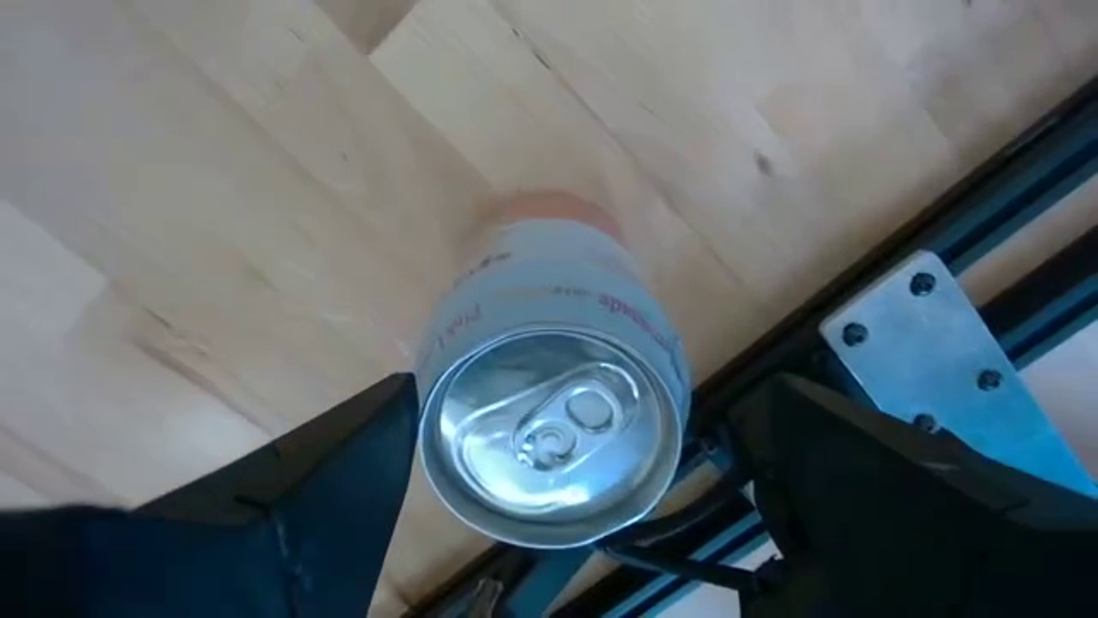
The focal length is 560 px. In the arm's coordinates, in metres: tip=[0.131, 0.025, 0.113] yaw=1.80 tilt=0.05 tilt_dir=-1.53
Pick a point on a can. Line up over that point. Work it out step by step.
Can: pixel (555, 376)
Going straight down, the gripper lands at: (601, 379)
Error right in the image ≈ -0.010 m
Error up in the image ≈ 0.000 m
Image right, in the arm's axes = (cos(yaw), sin(yaw)) = (cos(1.80), sin(1.80)) = (-0.227, 0.974)
Image up, in the arm's axes = (-sin(yaw), cos(yaw)) = (-0.974, -0.227)
Move = error right × image right + error up × image up = -0.010 × (-0.227, 0.974) + 0.000 × (-0.974, -0.227) = (0.002, -0.010) m
New position = tip + move = (0.131, 0.025) + (0.002, -0.010) = (0.133, 0.015) m
Length of the move = √(0.002² + (-0.010)²) = 0.010 m
Lined up to begin with (within 0.02 m)? 0.010 < 0.02, so yes
